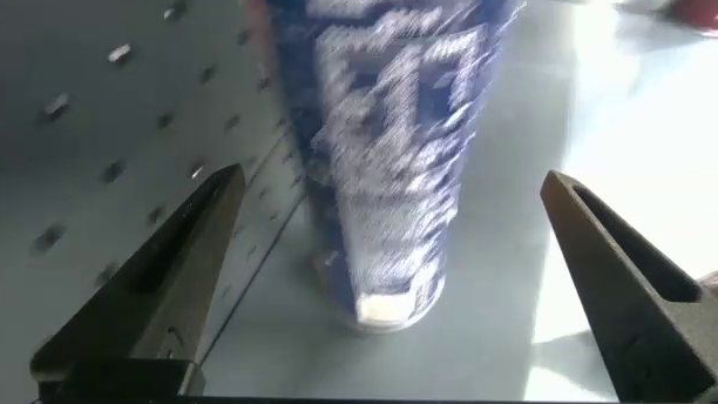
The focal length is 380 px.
- Does point 63,337 appear closer to the camera than point 541,12 in this picture?
- Yes.
- Tell me the distance from the viewpoint to point 456,254. [cm]
- Roughly 22.0 centimeters.
- From this vantage point, how far off is point 366,288 (cm)?
- Roughly 15.6 centimeters.
- Find the distance between point 689,316 and the camera. [cm]
- Roughly 7.4 centimeters.
- Estimate, in the real 3D scene, the distance from point 63,337 to point 456,254. [cm]
- Roughly 18.6 centimeters.
- What's the camera depth reading for point 703,241 (cm)?
- Roughly 22.1 centimeters.
- Estimate the distance between the camera and point 636,180. [cm]
- Roughly 24.9 centimeters.
